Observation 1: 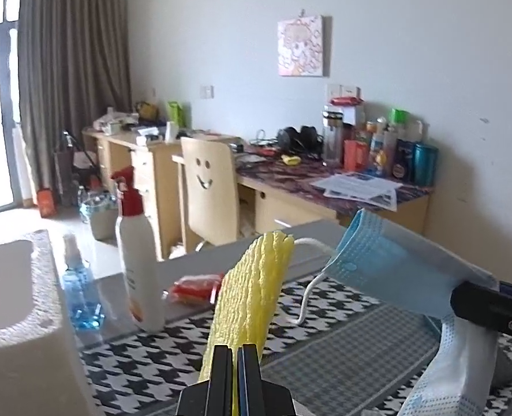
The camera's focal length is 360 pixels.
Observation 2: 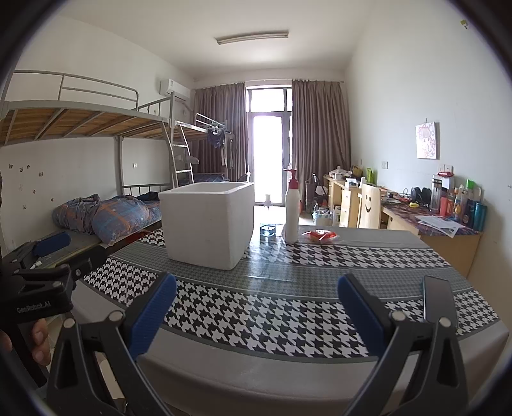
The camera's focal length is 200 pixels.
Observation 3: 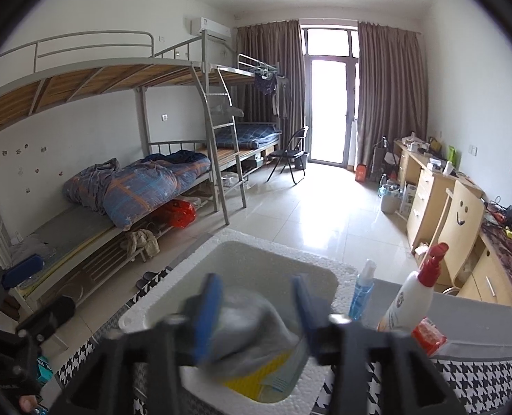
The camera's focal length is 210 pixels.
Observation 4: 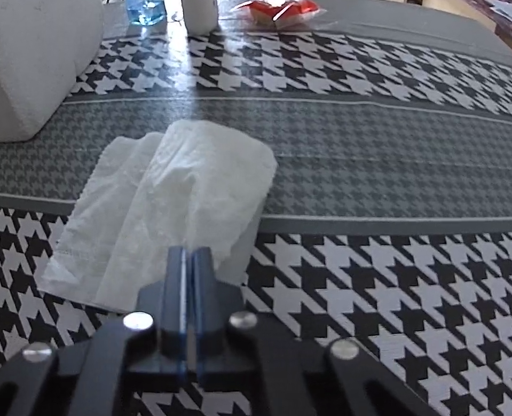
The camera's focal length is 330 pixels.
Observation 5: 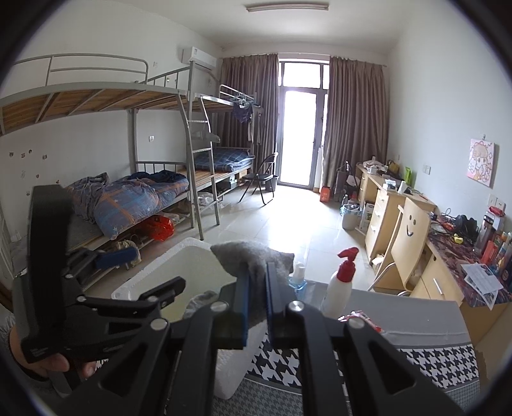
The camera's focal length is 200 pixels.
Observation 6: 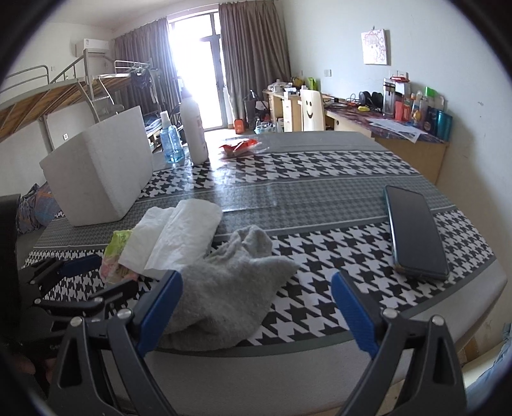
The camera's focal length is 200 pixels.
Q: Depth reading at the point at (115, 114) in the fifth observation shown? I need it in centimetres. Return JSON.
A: {"value_cm": 165.8}
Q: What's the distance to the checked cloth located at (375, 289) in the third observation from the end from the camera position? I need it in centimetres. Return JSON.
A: {"value_cm": 14.5}
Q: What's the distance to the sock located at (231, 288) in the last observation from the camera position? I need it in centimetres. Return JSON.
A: {"value_cm": 13.5}
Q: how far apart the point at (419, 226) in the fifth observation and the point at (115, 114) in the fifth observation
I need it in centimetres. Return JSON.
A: {"value_cm": 298.7}
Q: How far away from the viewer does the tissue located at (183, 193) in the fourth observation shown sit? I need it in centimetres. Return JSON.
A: {"value_cm": 14.1}
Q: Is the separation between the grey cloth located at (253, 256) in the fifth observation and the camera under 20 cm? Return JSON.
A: {"value": true}
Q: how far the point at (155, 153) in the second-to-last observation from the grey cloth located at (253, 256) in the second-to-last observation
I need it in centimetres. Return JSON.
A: {"value_cm": 297.9}
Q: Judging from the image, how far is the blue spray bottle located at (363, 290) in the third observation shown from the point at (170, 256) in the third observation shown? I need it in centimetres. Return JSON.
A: {"value_cm": 156.8}
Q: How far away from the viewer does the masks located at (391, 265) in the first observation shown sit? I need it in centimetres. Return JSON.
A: {"value_cm": 15.9}
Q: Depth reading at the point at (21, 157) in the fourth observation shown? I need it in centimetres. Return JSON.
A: {"value_cm": 19.2}
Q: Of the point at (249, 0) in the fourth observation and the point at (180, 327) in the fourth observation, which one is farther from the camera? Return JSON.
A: {"value": "point at (249, 0) in the fourth observation"}
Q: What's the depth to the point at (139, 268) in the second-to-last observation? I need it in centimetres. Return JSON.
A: {"value_cm": 144.3}
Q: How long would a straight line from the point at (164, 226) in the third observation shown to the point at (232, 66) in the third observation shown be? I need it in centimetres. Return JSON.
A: {"value_cm": 337.0}
